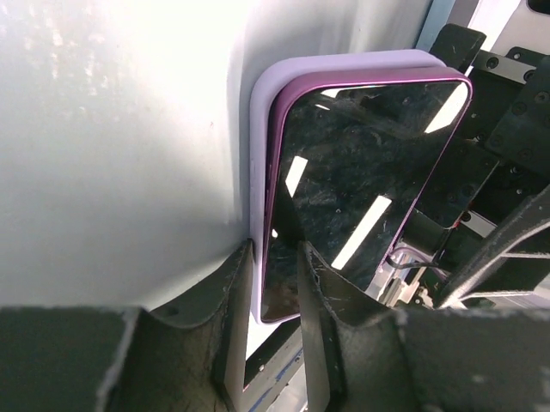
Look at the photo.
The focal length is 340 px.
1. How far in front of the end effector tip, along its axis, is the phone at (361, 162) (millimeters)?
Approx. 18 millimetres.
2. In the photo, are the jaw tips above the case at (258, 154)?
No.
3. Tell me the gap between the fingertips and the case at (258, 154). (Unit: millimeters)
Approx. 49 millimetres.
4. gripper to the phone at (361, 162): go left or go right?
Right.
